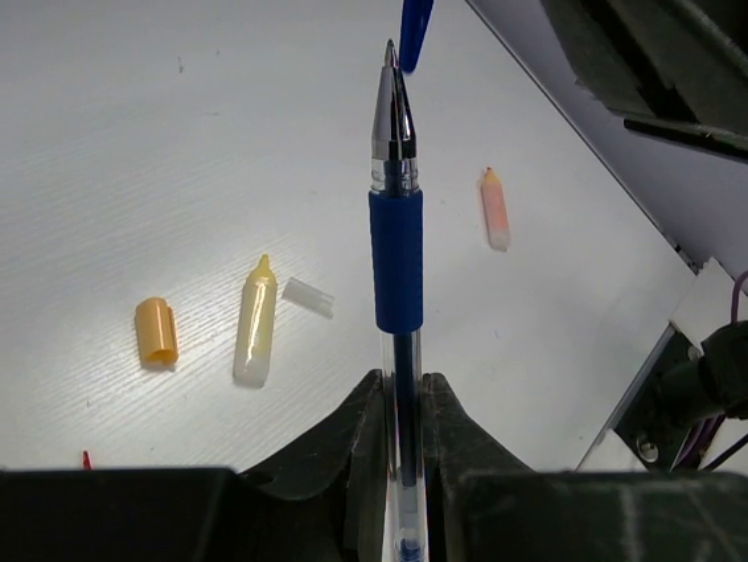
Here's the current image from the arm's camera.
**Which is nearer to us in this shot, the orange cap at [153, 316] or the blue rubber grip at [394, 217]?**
The blue rubber grip, it seems.

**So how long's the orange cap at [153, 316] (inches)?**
Roughly 1.7 in.

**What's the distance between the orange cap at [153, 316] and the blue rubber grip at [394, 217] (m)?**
That's roughly 0.298 m.

